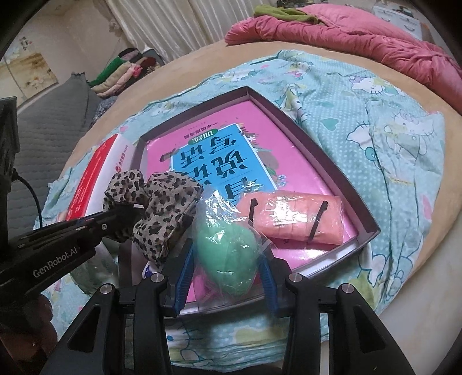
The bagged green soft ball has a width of 0.038 m.
